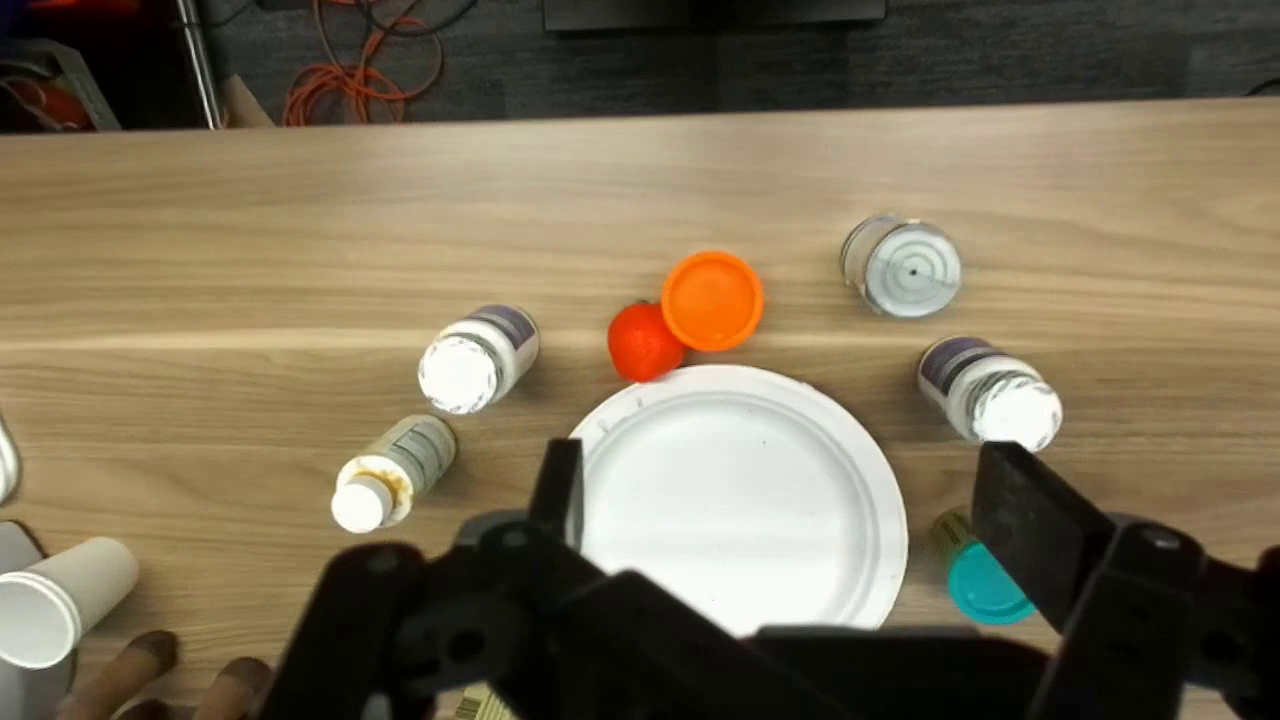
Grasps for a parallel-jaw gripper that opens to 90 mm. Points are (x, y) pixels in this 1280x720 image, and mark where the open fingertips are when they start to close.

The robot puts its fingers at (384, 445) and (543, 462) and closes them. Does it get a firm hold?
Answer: No

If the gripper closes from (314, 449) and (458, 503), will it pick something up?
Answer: Yes

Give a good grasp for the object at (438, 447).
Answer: [[347, 438], [427, 521]]

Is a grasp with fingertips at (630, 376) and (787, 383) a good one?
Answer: No

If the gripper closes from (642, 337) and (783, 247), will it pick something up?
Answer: Yes

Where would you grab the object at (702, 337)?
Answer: [[646, 296], [779, 293]]

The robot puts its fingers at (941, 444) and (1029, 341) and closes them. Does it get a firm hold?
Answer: Yes

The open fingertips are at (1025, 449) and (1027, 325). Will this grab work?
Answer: Yes

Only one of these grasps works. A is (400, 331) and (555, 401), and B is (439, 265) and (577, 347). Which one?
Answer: A

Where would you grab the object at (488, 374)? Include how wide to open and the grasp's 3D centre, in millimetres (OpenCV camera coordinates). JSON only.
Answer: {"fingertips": [[442, 306], [518, 407]], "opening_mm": 66, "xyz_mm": [-85, -4, 383]}

